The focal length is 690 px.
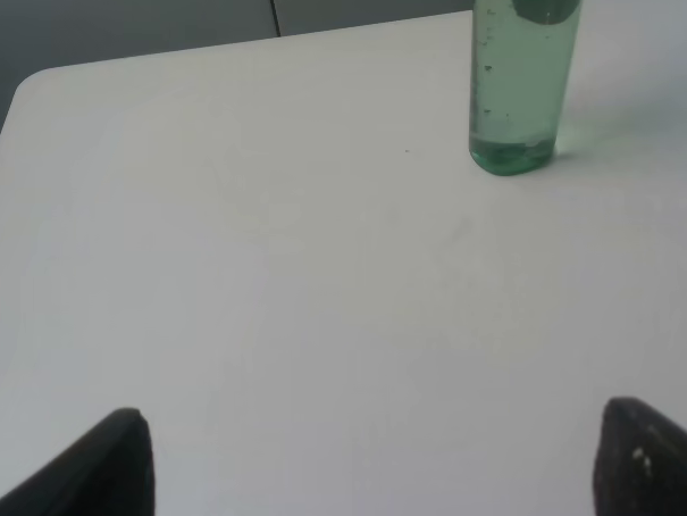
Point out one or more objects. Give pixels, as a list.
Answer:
- bottle (522,88)

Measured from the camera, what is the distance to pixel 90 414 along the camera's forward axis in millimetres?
392

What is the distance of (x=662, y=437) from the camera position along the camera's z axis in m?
0.102

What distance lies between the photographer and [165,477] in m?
0.362

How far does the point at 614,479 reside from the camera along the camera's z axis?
113mm

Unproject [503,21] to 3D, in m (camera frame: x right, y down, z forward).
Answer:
(0.088, -0.131, 0.383)

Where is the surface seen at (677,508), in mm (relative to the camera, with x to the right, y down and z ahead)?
(46, 34, 94)

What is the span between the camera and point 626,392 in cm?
37.0

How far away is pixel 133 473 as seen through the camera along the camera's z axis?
11.2cm

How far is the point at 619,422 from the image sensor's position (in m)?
0.110

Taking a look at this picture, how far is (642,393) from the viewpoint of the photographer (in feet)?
1.209
